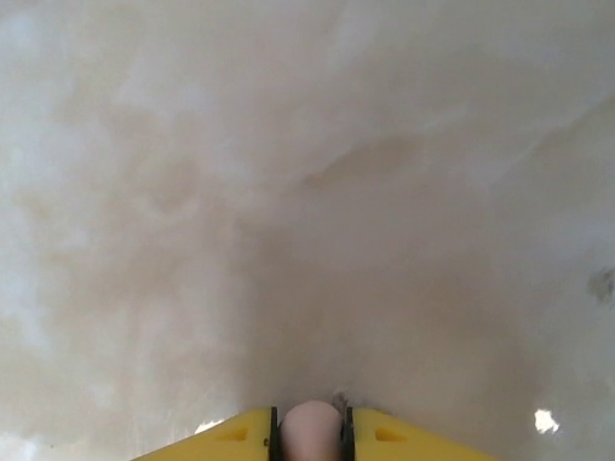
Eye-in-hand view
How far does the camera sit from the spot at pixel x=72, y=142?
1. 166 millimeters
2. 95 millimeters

2

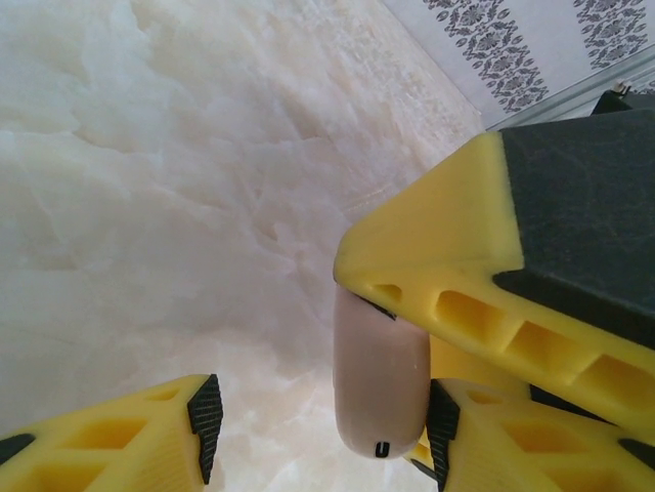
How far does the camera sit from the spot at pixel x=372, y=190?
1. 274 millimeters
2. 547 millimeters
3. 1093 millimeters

1

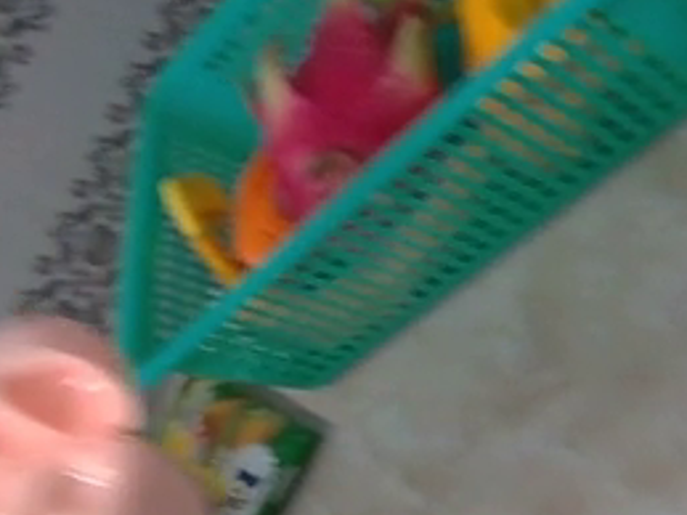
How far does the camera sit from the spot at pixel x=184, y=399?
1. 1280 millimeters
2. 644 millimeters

2

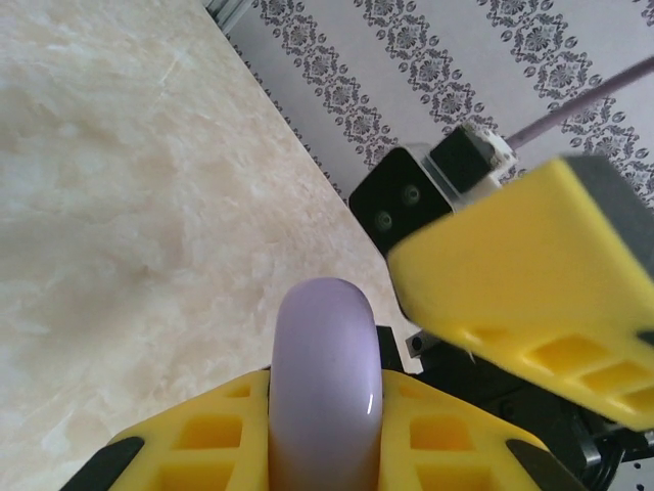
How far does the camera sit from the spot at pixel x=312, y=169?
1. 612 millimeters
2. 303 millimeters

1

